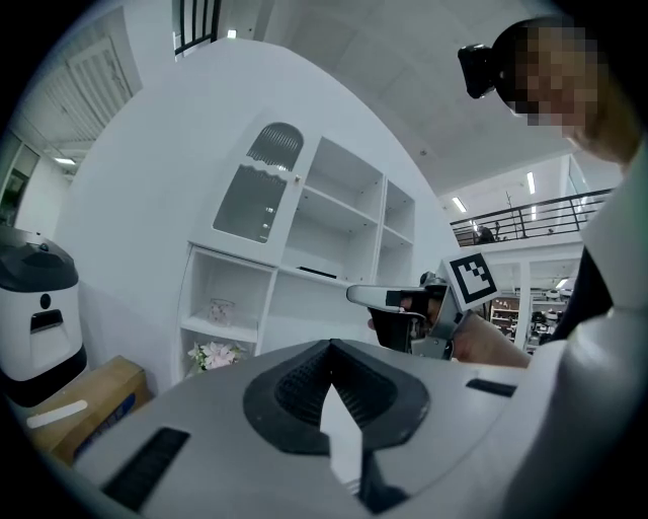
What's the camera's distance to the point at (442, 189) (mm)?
Maybe 4117 millimeters.
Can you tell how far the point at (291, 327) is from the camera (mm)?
725 millimeters or so.
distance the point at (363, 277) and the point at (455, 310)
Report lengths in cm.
Around 57.9 centimeters, point to point.
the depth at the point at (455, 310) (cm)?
It's 12.9 centimeters away.
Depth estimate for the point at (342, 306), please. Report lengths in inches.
I'd say 33.7 inches.
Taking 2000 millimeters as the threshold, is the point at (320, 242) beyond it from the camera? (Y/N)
N.
